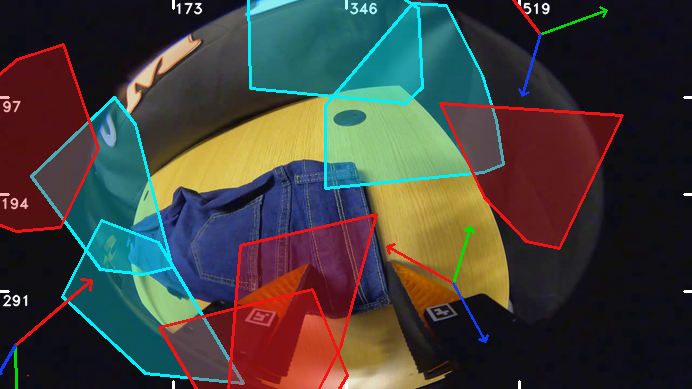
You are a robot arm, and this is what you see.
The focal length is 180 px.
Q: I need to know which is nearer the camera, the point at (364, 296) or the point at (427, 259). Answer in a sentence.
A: The nearer to the camera, of the point at (364, 296) and the point at (427, 259), is the point at (364, 296).
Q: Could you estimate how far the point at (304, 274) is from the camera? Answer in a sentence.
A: The camera sees the point at (304, 274) at a depth of 4.3in.
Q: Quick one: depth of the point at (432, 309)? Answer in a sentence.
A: The z-distance from the camera to the point at (432, 309) is 2.2in.
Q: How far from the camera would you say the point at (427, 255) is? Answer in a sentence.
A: The point at (427, 255) is at a depth of 5.6in.
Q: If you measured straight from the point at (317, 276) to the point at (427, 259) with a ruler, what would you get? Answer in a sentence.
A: The segment joining the point at (317, 276) and the point at (427, 259) has a length of 3.9in.
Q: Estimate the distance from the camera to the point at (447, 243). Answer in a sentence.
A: The camera's distance to the point at (447, 243) comes out to 5.6in.
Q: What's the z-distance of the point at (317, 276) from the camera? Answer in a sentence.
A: The point at (317, 276) is at a depth of 4.7in.
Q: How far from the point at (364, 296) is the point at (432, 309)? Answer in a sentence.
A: Taking depth into account, the point at (432, 309) and the point at (364, 296) are 2.6in apart.
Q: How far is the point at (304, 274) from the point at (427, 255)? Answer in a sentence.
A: Measured point to point, the point at (304, 274) and the point at (427, 255) are 4.3in apart.
